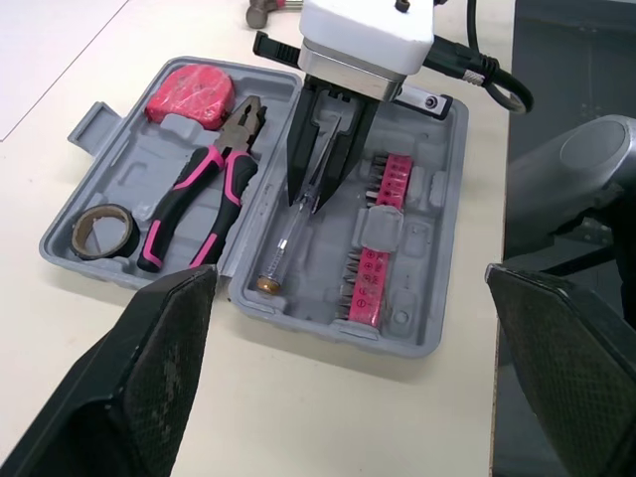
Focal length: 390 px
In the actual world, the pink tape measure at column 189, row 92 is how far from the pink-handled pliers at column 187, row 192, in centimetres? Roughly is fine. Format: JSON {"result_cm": 9}
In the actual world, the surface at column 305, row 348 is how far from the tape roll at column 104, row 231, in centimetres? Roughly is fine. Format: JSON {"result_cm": 15}
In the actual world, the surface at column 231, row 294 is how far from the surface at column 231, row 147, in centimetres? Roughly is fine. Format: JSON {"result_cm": 11}
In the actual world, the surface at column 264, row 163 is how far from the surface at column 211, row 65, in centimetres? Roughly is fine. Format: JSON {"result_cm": 12}
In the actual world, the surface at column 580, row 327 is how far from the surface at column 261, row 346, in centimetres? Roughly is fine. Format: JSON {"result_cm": 18}
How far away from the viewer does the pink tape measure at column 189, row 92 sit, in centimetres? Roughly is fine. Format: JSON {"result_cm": 30}
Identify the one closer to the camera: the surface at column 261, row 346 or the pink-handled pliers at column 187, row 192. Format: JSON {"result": "surface at column 261, row 346"}
